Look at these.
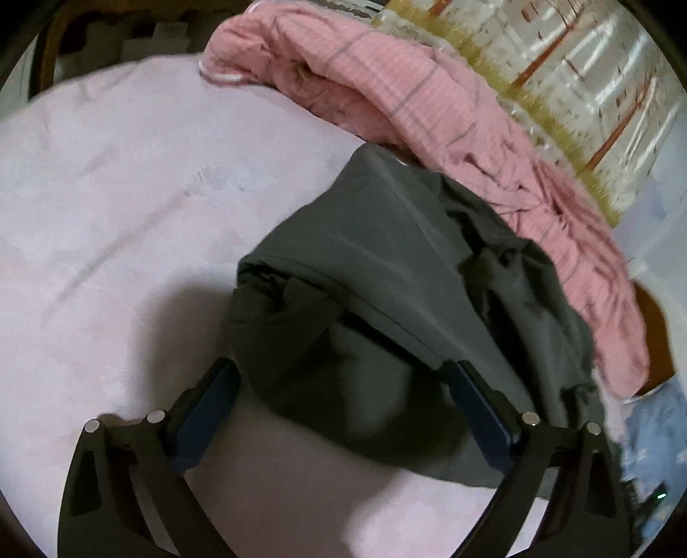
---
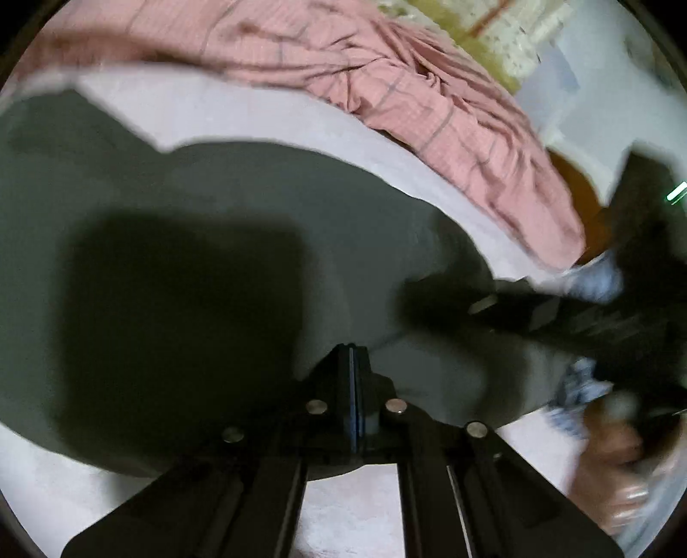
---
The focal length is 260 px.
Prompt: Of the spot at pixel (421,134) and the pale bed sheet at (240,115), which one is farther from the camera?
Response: My answer is the spot at pixel (421,134).

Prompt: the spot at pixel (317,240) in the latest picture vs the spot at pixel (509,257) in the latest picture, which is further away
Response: the spot at pixel (509,257) in the latest picture

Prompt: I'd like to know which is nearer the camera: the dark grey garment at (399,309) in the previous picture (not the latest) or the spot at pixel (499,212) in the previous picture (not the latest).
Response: Going with the dark grey garment at (399,309) in the previous picture (not the latest).

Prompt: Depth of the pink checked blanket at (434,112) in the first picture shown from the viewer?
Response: The pink checked blanket at (434,112) in the first picture shown sits about 12.1 in away.

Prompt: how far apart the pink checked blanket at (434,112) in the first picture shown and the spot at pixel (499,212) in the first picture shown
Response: Estimated: 9.1 in.

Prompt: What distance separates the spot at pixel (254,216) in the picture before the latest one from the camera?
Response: Estimated at 6.3 in.

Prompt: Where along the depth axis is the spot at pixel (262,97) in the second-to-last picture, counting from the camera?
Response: The spot at pixel (262,97) in the second-to-last picture sits about 12.0 in away.

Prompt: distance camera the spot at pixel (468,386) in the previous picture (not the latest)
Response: 3.4 in from the camera.

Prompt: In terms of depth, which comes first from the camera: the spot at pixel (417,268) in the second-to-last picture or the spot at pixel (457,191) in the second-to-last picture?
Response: The spot at pixel (417,268) in the second-to-last picture, it seems.

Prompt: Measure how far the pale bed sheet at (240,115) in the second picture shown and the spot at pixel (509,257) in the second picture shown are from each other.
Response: My estimate is 19.5 in.

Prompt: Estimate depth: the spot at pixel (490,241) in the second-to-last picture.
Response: 9.9 in or so.

